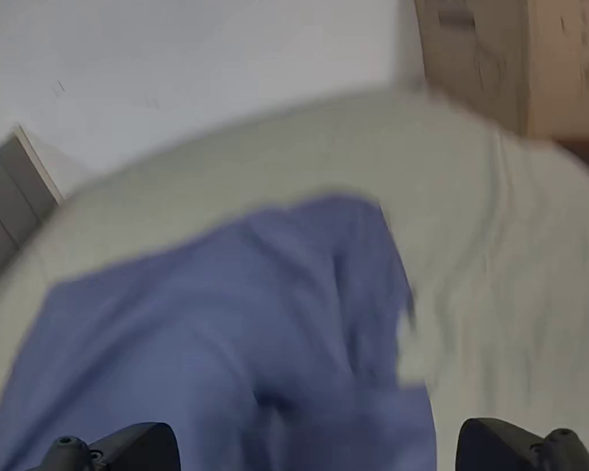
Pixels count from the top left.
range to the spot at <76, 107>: 100.7 cm
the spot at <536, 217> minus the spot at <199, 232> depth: -18.0 cm
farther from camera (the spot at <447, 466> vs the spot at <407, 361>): The spot at <407, 361>
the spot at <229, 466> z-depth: 21.4 cm
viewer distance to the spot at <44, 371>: 36.6 cm
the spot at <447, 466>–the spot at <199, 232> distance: 47.4 cm
